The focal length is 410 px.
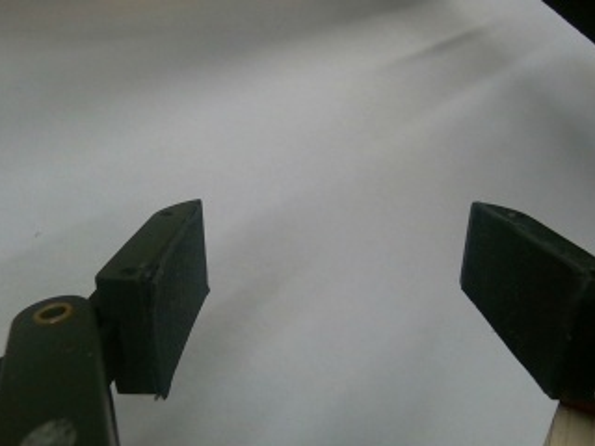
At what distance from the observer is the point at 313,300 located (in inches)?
6.38

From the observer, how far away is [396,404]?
0.503ft

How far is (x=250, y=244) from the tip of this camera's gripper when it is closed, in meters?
0.060

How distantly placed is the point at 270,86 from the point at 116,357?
0.179 m

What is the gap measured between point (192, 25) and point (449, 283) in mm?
191

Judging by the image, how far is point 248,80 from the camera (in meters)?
0.213

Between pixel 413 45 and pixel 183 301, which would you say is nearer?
pixel 183 301

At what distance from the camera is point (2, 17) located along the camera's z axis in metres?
0.173

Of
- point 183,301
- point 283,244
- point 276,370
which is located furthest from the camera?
point 283,244

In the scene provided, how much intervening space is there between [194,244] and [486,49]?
35.1 centimetres

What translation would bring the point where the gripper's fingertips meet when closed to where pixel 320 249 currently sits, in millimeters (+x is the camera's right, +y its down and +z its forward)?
(1, 10, 64)

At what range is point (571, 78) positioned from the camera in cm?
38.5

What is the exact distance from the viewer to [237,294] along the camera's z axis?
0.494 ft

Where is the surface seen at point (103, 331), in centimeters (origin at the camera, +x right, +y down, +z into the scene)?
(-3.2, 1.8, 6.5)

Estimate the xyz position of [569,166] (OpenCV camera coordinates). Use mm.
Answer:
(202, -42, 299)

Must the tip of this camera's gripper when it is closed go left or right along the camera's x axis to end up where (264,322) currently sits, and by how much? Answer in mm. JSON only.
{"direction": "left", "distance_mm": 21}

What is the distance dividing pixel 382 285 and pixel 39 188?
140mm

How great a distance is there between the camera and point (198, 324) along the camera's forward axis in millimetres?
139

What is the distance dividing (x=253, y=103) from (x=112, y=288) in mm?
158

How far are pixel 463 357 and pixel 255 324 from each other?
0.095m

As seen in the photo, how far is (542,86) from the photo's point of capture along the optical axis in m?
0.350

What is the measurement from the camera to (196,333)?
13.8 cm

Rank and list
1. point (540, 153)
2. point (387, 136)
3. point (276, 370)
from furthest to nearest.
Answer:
1. point (540, 153)
2. point (387, 136)
3. point (276, 370)

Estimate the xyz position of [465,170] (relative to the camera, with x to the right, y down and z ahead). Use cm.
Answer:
(10.3, -3.2, 24.8)

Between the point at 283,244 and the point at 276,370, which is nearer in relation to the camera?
the point at 276,370

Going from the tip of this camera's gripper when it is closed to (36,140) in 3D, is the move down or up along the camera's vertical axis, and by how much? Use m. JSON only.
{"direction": "up", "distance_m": 0.033}

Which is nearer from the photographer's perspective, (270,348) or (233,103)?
(270,348)
